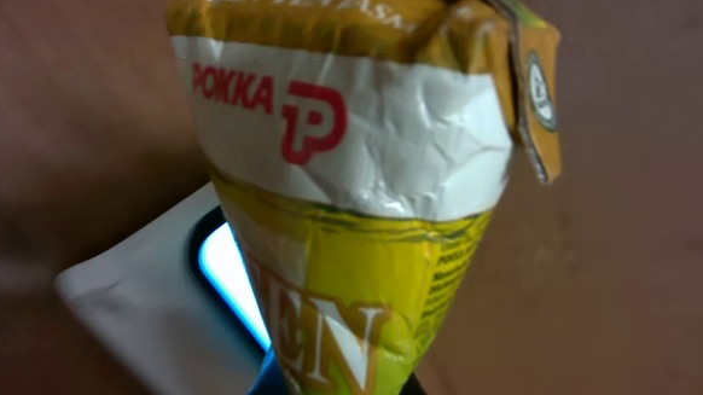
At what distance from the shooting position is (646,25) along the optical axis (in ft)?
0.484

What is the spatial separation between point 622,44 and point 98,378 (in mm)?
246

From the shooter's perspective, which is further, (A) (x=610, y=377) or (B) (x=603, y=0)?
(A) (x=610, y=377)

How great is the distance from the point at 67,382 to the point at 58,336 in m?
0.018

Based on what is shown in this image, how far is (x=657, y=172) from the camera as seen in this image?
16.9 centimetres

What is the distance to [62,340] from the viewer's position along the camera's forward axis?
0.147 metres

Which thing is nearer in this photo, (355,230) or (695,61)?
(355,230)

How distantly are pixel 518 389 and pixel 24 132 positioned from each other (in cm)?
32.4

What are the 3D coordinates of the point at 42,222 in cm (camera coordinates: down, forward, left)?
(1.0, 14.8, 12.1)

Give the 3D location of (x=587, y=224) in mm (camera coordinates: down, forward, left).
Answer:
(13, 196, -116)

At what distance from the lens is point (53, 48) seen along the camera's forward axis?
0.520 feet

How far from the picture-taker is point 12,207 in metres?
0.142

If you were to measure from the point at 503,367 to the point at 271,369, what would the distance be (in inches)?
10.26

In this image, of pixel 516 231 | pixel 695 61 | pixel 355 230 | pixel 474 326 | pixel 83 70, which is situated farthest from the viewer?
pixel 474 326

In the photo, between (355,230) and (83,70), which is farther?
(83,70)

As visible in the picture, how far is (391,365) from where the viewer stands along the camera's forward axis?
59mm

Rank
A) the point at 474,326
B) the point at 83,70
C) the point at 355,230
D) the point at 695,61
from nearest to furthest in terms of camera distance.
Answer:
the point at 355,230 → the point at 695,61 → the point at 83,70 → the point at 474,326

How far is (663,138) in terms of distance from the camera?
0.530 ft

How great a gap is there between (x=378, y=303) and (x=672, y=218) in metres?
0.179

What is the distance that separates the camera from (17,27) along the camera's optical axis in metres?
0.151

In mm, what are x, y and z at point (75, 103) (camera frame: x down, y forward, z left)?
(-40, 162, 118)

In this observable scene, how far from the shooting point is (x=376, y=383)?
2.46 inches
